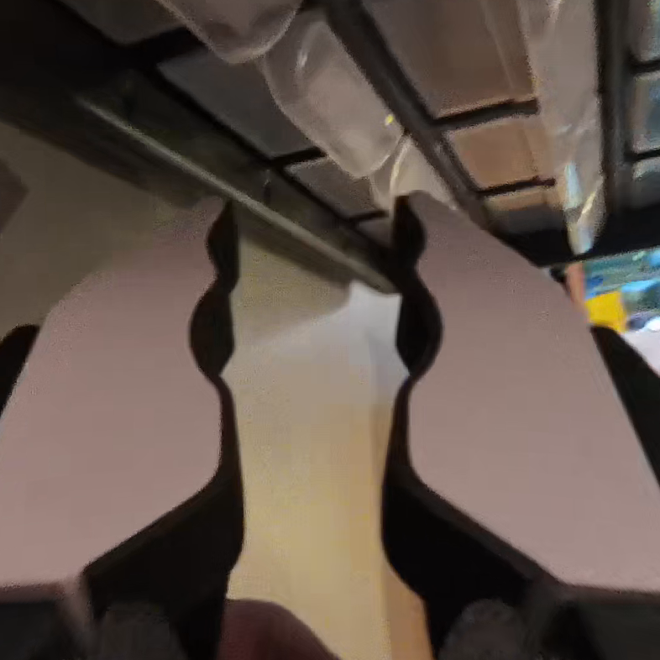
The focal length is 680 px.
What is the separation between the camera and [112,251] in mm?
149

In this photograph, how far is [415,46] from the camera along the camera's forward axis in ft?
0.436

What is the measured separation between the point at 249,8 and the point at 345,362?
18.8 centimetres

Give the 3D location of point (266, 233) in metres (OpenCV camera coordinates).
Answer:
(-0.022, -0.033, 0.221)

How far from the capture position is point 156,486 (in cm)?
7.2

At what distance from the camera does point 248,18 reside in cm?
10.6

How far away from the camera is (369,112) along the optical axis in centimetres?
14.9

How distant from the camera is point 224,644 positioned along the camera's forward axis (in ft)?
0.511

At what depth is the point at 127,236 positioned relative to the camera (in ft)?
0.507

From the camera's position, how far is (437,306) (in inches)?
3.79

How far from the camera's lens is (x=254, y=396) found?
202mm

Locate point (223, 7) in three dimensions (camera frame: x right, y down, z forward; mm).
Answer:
(-17, -51, 100)

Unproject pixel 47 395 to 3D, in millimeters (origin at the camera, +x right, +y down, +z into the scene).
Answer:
(-34, 7, 82)
